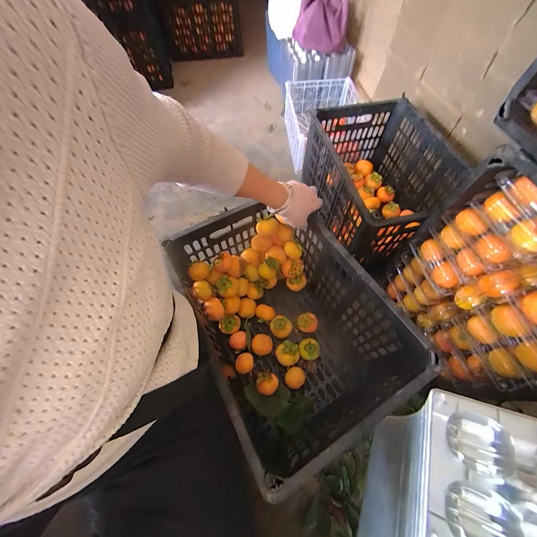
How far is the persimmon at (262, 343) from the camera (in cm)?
64.4
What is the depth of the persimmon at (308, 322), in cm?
67.4
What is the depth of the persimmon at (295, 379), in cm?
60.3
